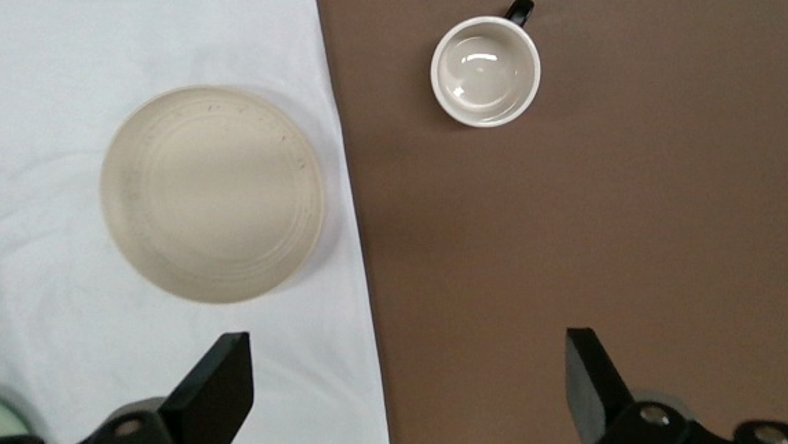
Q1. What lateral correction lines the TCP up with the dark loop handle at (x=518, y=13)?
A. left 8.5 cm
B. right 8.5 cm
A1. B

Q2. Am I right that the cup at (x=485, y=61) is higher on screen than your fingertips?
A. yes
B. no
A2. A

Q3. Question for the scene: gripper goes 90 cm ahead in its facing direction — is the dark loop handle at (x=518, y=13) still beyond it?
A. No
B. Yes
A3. A

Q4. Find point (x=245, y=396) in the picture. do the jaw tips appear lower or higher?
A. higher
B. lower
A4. A

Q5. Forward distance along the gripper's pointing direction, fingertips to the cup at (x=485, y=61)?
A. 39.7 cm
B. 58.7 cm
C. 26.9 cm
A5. A

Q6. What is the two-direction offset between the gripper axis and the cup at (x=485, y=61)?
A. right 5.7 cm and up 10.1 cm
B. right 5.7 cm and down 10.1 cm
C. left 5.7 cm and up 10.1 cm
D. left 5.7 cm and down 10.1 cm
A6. A

